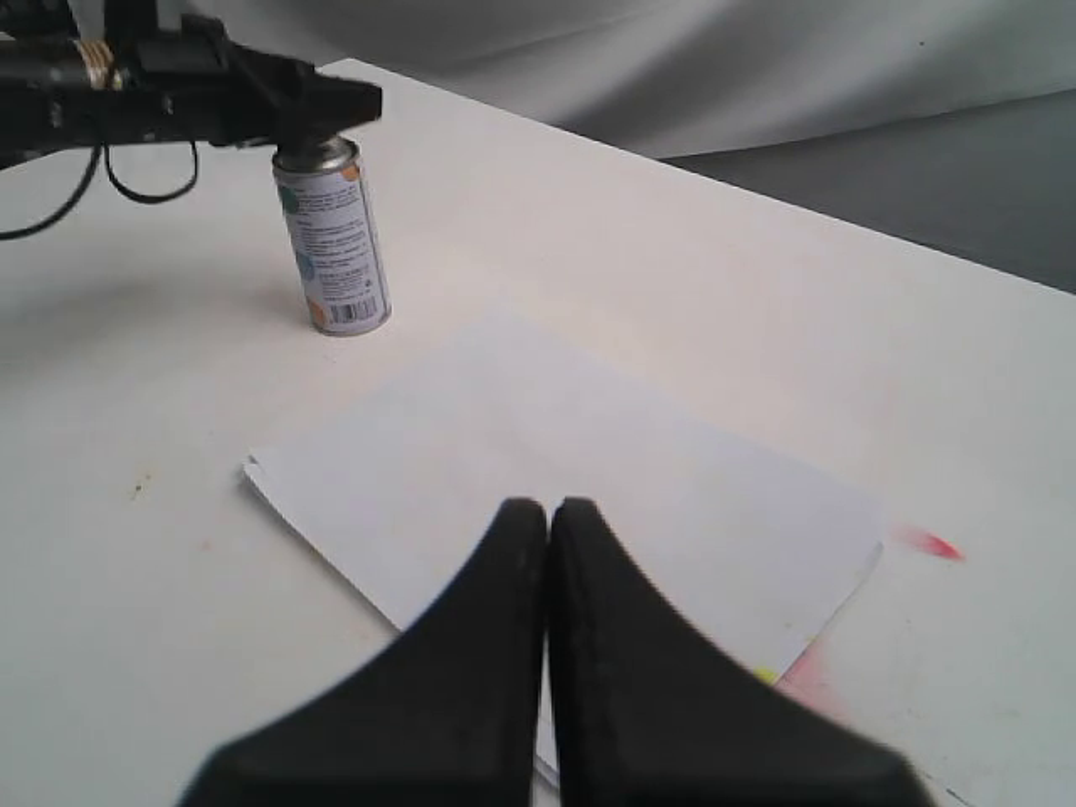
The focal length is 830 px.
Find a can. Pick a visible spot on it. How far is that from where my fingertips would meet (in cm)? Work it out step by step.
Where the fingertips would meet: at (546, 602), depth: about 12.0 cm
Can: at (320, 177), depth: about 53.2 cm
Ahead = object depth - fingertip depth = 53.2 - 12.0 = 41.2 cm
Right of the fingertips: about -13.9 cm
Down from the fingertips: about -15.7 cm
Total distance = sqrt(ahead^2 + right^2 + down^2) = sqrt(41.2^2 + (-13.9)^2 + (-15.7)^2) = 46.2 cm
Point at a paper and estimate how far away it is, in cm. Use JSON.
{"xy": [752, 542], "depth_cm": 44.2}
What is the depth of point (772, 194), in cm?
107.4
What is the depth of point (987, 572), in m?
0.426
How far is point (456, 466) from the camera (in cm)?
49.5
